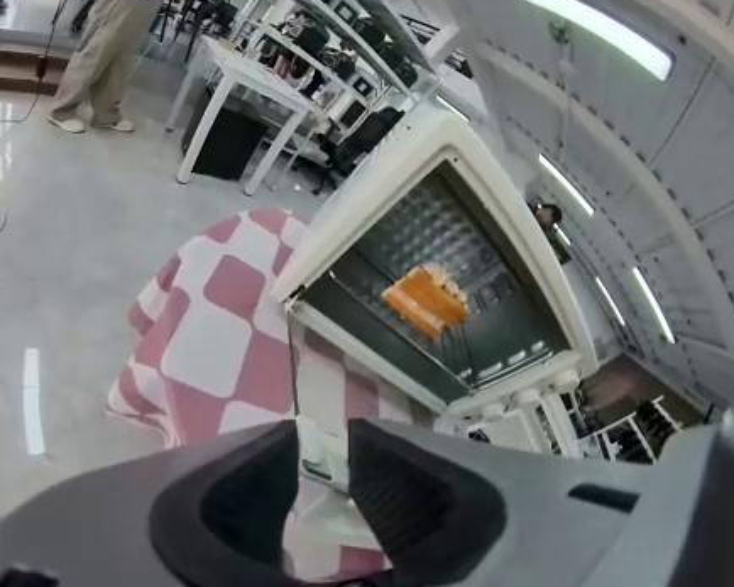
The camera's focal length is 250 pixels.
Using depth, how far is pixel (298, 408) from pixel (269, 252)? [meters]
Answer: about 0.218 meters
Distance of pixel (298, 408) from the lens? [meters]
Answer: about 0.243 meters
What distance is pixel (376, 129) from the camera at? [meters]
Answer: about 2.142 meters
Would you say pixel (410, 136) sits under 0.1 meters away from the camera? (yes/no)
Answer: no
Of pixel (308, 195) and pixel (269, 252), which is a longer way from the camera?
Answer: pixel (308, 195)
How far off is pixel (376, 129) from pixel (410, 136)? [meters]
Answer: about 2.396 meters
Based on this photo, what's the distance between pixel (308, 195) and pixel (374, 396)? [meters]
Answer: about 2.281 meters
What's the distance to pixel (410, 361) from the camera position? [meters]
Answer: about 0.394 meters
